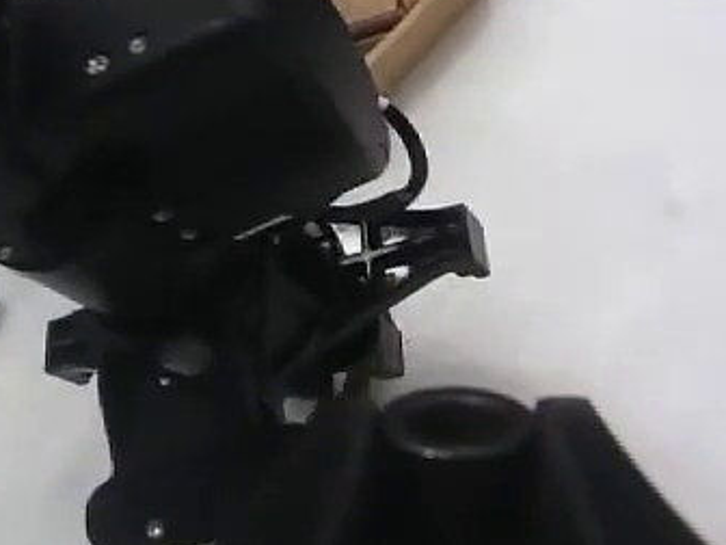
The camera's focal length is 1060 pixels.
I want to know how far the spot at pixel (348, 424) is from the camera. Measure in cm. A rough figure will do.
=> 11 centimetres
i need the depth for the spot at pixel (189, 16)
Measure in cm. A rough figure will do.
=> 23 centimetres
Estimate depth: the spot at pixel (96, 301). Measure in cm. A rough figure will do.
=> 29 centimetres
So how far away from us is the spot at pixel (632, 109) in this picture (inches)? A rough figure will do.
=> 20 inches
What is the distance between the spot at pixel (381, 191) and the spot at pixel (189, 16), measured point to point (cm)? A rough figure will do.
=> 28 centimetres
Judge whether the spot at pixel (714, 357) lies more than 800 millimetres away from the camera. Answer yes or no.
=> no
